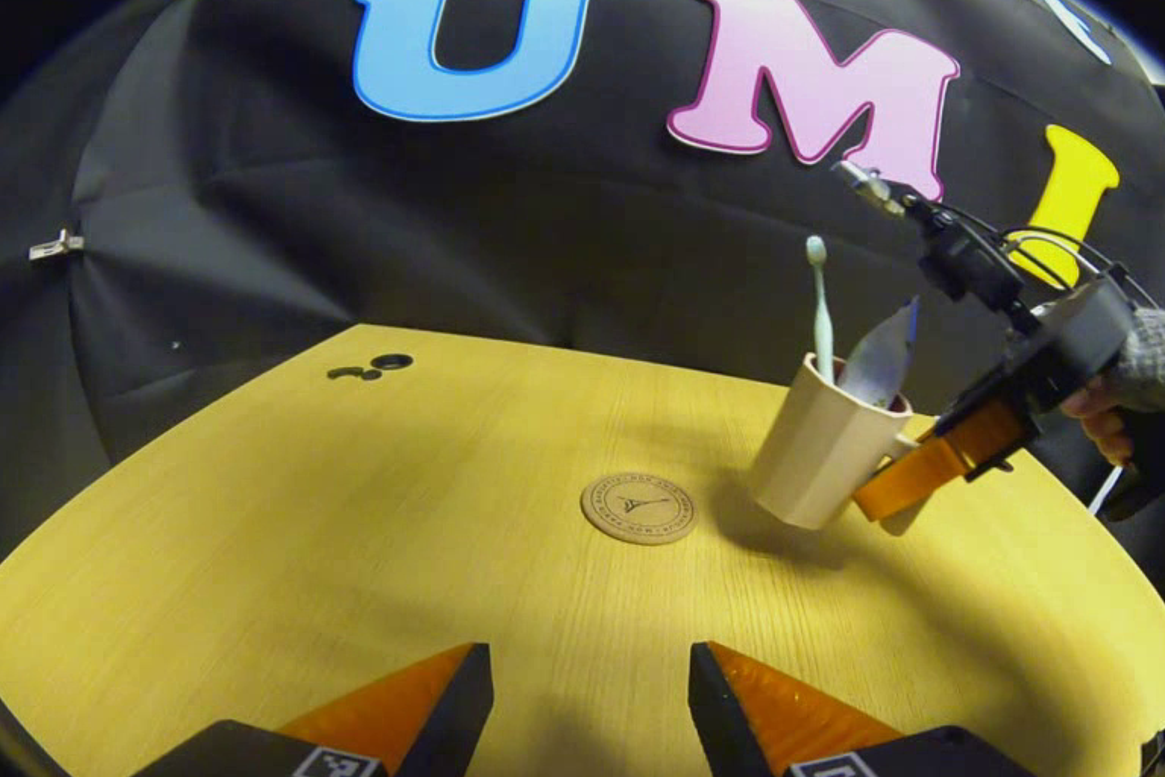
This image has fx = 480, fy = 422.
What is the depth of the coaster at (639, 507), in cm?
36.7
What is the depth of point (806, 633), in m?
0.258
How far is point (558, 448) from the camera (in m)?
0.430
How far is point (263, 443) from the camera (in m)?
0.358
